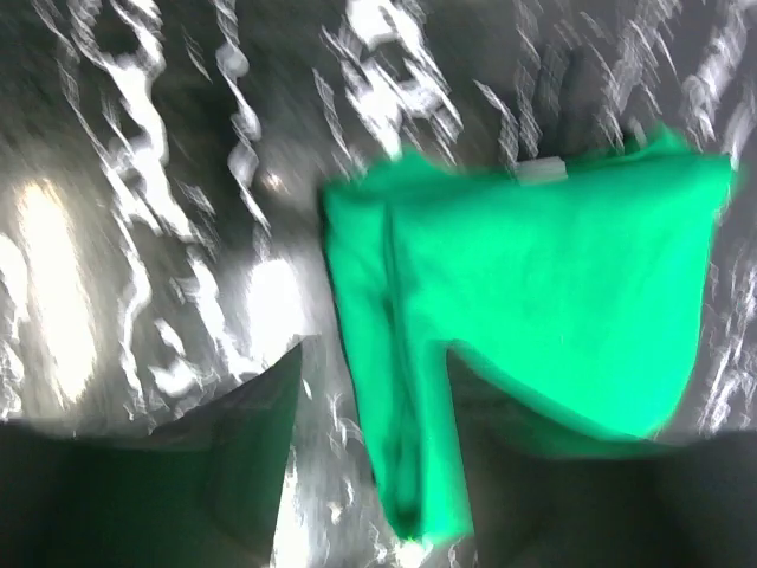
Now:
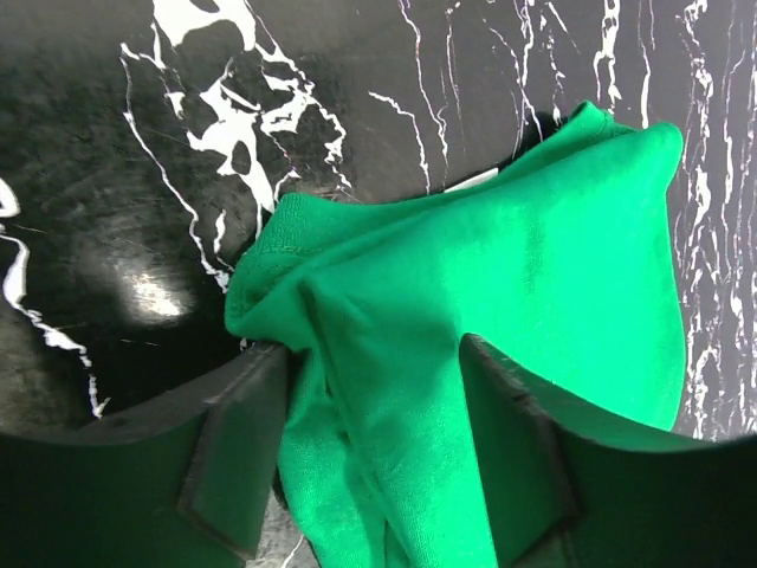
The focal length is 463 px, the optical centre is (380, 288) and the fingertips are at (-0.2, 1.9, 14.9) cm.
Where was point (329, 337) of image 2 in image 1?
[396, 248]
